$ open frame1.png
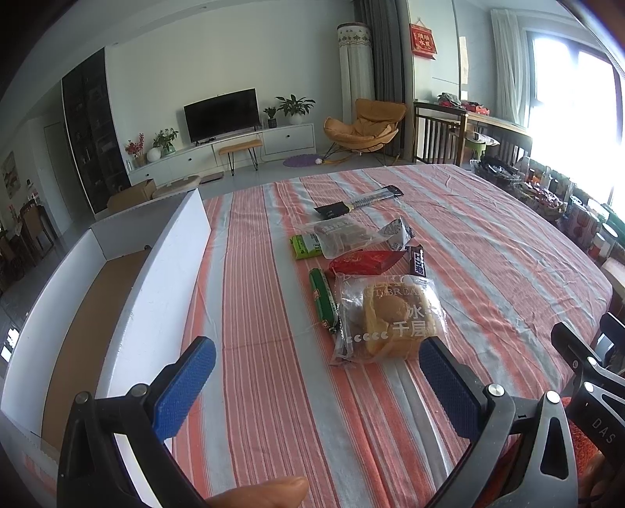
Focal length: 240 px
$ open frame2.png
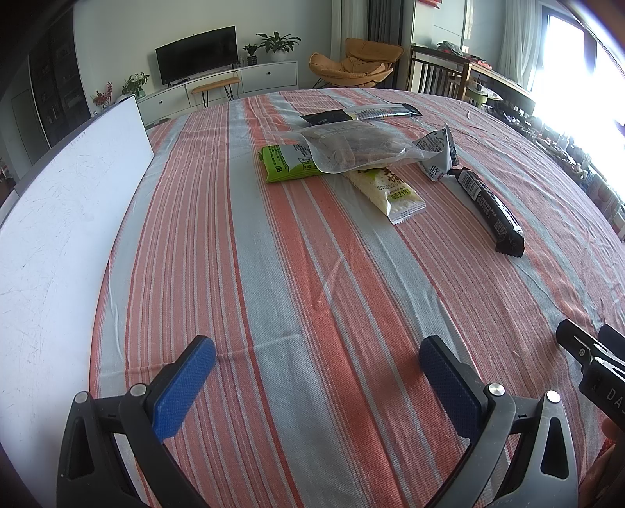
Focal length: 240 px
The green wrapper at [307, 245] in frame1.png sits 368 mm from the camera.
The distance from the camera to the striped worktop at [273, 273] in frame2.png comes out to 136 mm.
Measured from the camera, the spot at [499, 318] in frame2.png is 115 mm away.
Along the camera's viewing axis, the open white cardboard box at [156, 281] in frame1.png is 224 mm out.
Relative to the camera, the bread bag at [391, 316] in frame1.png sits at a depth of 211 mm.
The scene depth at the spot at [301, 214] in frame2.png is 165 mm.
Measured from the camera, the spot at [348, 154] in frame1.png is 2406 mm away.
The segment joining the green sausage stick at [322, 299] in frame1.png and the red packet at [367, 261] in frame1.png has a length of 68 mm.
